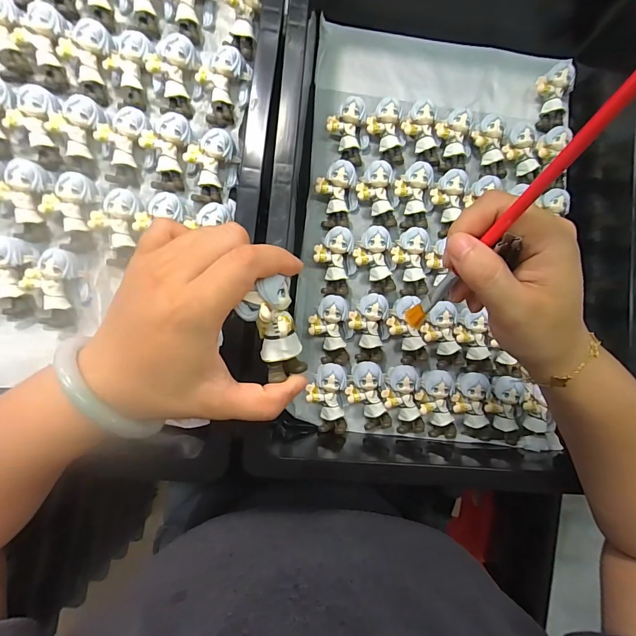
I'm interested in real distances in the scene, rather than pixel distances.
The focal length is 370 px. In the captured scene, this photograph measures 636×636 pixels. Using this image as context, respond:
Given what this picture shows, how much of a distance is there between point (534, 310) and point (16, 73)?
1.437 feet

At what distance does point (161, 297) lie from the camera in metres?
0.17

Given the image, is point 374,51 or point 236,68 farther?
point 374,51

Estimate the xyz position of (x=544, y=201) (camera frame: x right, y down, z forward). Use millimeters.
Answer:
(224, -115, 354)

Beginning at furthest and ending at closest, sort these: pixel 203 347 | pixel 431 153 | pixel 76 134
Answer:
pixel 431 153
pixel 76 134
pixel 203 347

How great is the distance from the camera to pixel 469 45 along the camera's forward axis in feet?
1.28

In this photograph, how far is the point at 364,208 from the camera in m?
0.38

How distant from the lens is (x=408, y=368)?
0.34 metres

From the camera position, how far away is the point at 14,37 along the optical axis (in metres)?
0.33

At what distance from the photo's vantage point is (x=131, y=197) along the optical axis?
1.062ft

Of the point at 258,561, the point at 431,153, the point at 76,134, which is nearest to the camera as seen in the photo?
the point at 258,561

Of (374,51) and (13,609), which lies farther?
(13,609)

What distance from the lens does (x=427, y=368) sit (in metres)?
0.36

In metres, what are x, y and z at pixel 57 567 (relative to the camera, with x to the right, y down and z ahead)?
(-0.428, 0.416, 0.650)

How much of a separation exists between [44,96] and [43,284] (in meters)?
0.15

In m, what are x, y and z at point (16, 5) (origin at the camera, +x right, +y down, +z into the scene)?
(-0.248, -0.259, 0.341)

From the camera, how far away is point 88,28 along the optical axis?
32.9 centimetres

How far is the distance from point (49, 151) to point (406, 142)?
318 millimetres

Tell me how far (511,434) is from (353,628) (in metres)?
0.23

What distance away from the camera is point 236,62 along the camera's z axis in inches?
12.99

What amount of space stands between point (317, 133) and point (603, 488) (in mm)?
382

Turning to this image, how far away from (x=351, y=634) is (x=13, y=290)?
1.133 feet

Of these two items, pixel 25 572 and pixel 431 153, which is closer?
pixel 431 153
